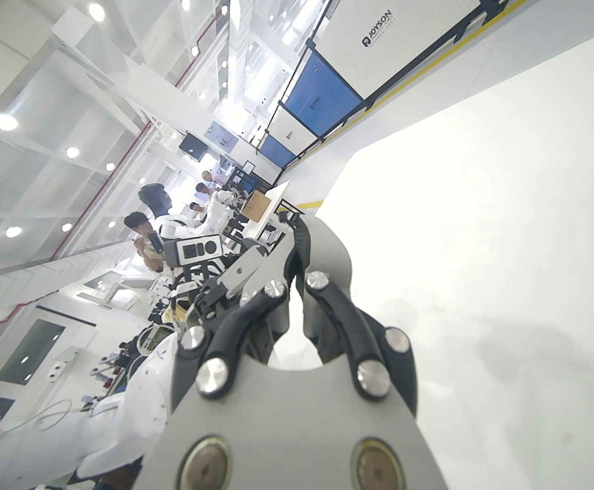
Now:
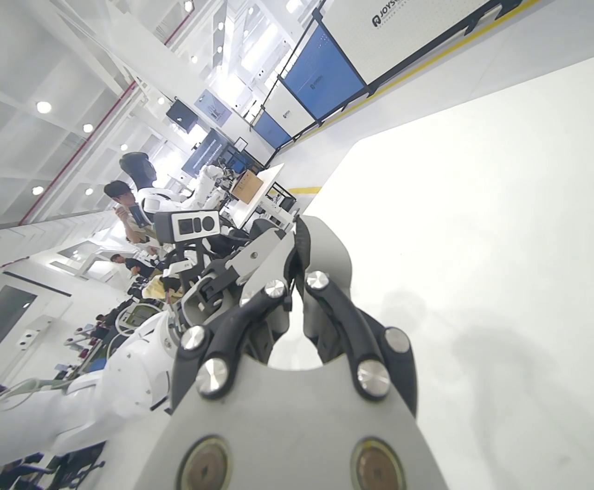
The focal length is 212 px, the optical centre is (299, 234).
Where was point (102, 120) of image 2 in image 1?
[122, 158]
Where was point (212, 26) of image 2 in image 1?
[217, 65]
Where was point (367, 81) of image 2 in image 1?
[364, 96]
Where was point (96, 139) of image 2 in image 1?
[117, 176]
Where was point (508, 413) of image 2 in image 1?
[519, 405]
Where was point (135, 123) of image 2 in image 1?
[152, 158]
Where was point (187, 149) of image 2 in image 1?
[199, 176]
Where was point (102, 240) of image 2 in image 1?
[124, 269]
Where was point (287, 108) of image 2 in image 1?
[290, 129]
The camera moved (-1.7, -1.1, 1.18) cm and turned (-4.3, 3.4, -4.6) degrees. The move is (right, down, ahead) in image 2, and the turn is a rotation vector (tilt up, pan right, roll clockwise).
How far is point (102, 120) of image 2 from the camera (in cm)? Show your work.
Same point in image 1: (122, 158)
Lens distortion: too large to triangulate
Depth ≈ 369.2 cm
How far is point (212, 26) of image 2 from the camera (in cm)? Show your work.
Same point in image 1: (217, 65)
Lens distortion: small
Corrected for the turn = (217, 65) rotated by (4.3, -3.4, 4.6) degrees = (212, 25)
Parallax in y = 25 - 26 = -1 px, too small to triangulate
Depth ≈ 398.0 cm
